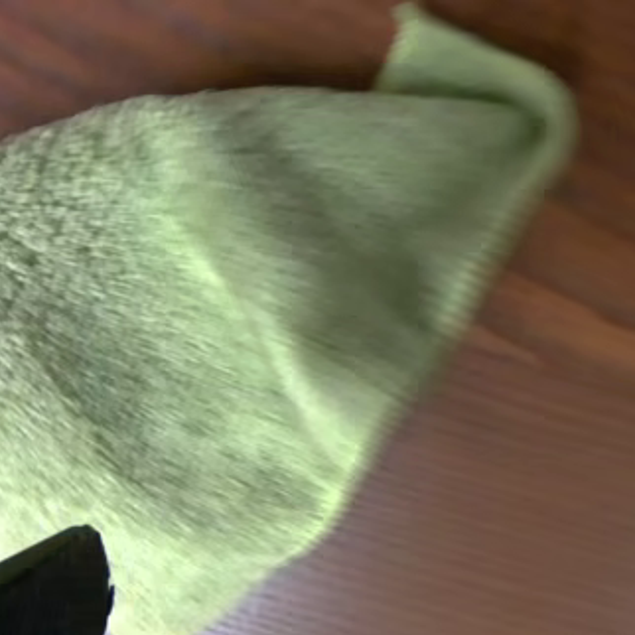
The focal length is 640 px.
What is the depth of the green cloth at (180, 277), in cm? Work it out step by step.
True size ~ 16.8 cm
Edges: (156, 97), (225, 611)
Size in the image = sqrt((225 - 156)**2 + (611 - 97)**2) = 519 px
Distance = focal length * true size / size in the image = 640 * 16.8 / 519 = 20.7 cm
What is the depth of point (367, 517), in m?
0.217
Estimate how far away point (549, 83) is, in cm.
18.6
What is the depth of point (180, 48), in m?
0.180
